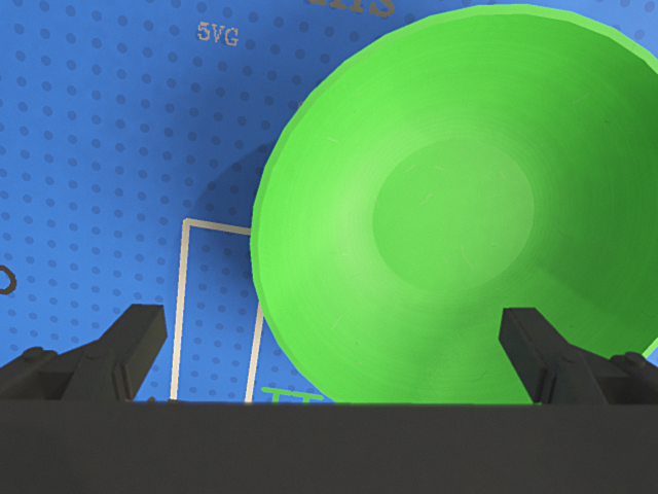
**What depth would a depth sensor at the camera report for the bowl @ column 463, row 206, in mm? No need to be exact. Just the number.**
243

**What's farther from the viewpoint: point column 288, row 51 or point column 132, row 366?**
point column 288, row 51

**Camera-to-point column 441, row 222 range, in mm? No need to be exact. Just the number.**
246

**Depth of point column 278, row 317 from the viewer, in mm? No need to be exact. Just the number.**
216

**delta depth point column 197, row 163 vs point column 646, row 69, in mm? No need to be exact. Just the number.**
62

**Depth to point column 223, row 98, please. Give it in mm. No need to be exact. Just the number.**
229

